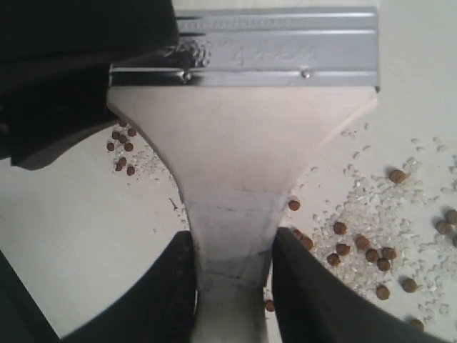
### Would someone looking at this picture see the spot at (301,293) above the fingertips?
no

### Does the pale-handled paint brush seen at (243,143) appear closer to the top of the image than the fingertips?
yes

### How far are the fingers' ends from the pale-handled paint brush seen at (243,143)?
1.8 in

